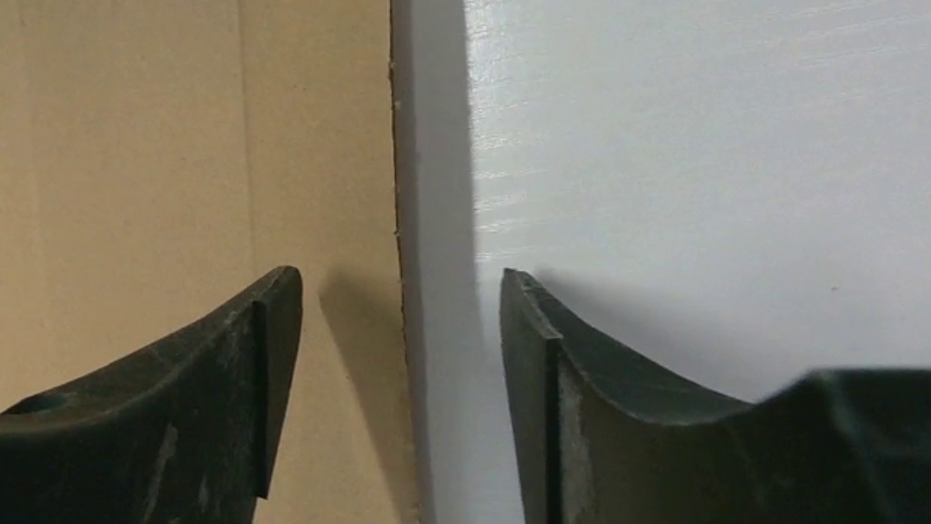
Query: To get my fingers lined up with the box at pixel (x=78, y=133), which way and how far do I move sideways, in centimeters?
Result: 9.9 centimeters left
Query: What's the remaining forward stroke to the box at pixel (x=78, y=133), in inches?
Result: 2.4 inches
